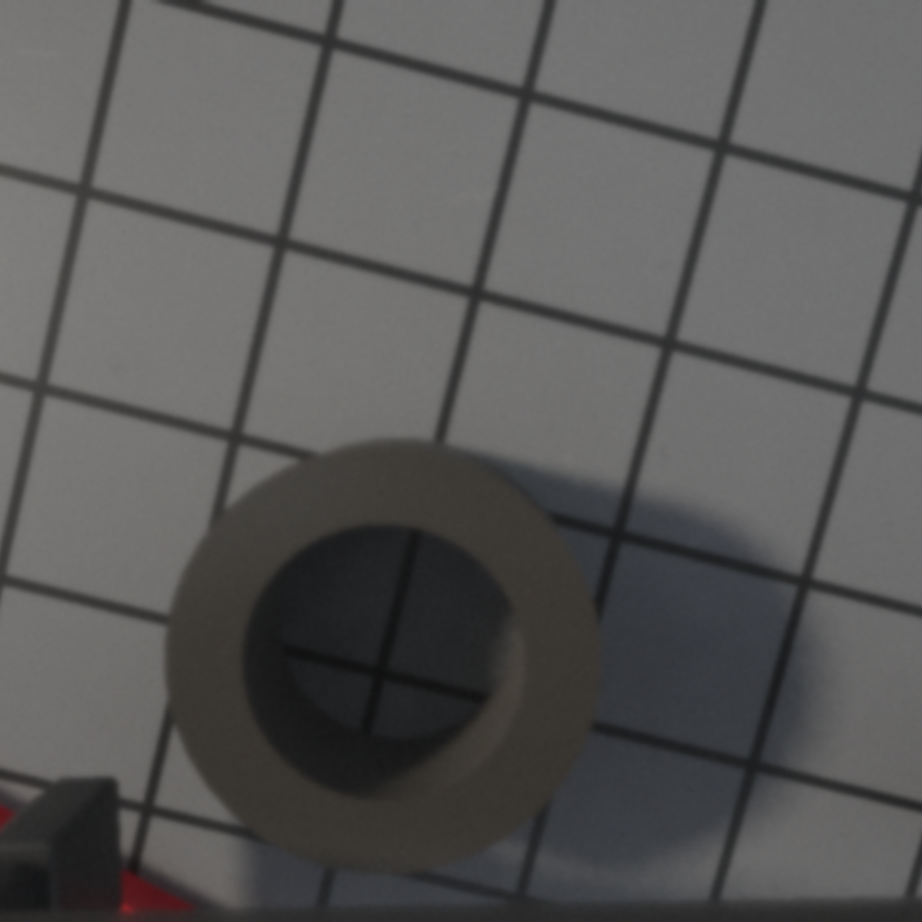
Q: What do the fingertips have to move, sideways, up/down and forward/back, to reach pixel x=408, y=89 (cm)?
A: left: 1.8 cm, up: 9.6 cm and forward: 1.0 cm
